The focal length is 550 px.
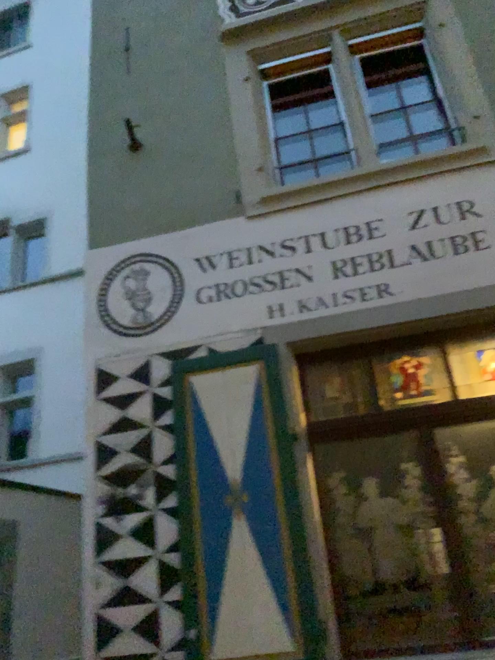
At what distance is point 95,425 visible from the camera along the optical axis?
387cm

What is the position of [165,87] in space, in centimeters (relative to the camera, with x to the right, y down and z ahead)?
(-72, -208, 490)

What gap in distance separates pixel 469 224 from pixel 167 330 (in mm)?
2211

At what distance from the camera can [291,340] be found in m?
3.74

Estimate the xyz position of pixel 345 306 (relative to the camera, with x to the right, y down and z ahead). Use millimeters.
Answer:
(671, -110, 3748)

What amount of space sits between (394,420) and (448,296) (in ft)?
2.87

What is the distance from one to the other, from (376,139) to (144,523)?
129 inches

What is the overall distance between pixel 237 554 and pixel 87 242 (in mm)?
2720

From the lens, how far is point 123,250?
14.4ft

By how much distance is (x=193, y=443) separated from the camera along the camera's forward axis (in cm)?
355

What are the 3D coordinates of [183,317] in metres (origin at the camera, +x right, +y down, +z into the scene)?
(-0.46, -0.04, 4.03)

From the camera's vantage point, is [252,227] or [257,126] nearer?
[252,227]

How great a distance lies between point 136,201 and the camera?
15.0 feet

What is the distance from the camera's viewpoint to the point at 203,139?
15.2 feet

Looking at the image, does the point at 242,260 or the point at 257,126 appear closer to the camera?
the point at 242,260

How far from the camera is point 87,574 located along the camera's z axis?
3.55 meters

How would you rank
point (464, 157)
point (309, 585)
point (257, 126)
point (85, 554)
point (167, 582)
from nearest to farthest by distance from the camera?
point (309, 585)
point (167, 582)
point (85, 554)
point (464, 157)
point (257, 126)

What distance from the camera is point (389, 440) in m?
3.56

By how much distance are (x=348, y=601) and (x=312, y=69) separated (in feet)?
13.4

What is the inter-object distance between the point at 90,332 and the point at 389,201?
2404 millimetres

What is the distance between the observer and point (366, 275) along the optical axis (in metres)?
3.79

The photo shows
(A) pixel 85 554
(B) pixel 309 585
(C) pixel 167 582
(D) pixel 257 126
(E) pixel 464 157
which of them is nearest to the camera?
(B) pixel 309 585
